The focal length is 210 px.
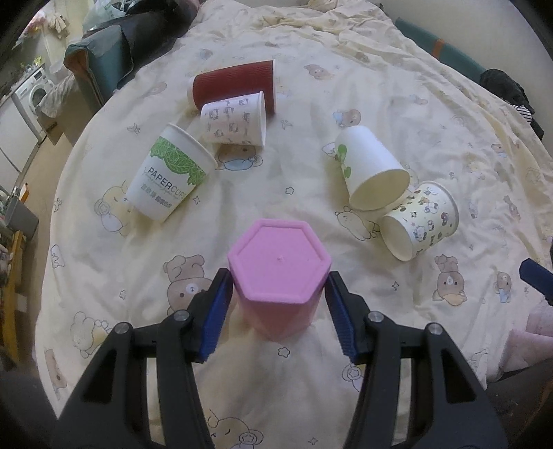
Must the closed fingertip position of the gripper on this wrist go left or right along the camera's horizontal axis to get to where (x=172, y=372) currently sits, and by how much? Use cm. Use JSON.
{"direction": "left", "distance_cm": 3.2}

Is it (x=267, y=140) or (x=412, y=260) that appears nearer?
(x=412, y=260)

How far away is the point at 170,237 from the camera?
0.632 feet

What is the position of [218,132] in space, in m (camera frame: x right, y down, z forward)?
(-0.068, -0.103, 0.221)

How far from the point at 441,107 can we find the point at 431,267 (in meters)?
0.464

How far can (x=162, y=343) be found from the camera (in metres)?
0.058

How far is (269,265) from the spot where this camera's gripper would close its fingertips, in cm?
3.3

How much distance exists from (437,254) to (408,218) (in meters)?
0.099

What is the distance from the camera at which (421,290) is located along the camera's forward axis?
19.1cm

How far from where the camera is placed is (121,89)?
273 millimetres

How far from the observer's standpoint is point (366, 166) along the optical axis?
187 mm

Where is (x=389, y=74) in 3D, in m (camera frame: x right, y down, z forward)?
(0.280, -0.371, 0.385)

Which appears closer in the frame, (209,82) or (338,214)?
(338,214)

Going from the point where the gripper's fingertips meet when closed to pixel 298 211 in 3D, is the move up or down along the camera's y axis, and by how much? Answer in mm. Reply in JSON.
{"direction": "up", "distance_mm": 46}

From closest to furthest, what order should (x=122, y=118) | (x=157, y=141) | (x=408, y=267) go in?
(x=157, y=141)
(x=408, y=267)
(x=122, y=118)

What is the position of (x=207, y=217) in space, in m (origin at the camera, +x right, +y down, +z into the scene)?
(-0.071, -0.004, 0.209)

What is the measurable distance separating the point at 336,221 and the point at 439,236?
0.113m

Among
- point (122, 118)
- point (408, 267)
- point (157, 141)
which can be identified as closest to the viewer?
point (157, 141)

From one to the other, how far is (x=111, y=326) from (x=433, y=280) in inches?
13.99

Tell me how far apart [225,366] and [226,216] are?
14.4 cm

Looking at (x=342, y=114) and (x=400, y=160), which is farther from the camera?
(x=342, y=114)

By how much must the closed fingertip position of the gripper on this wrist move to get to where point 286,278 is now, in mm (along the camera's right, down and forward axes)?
(4, -9, -33)

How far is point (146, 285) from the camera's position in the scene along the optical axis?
0.169 m

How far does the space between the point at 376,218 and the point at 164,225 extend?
230mm

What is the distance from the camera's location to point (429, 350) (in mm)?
52

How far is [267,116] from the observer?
290 mm

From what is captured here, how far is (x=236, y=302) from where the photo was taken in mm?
176
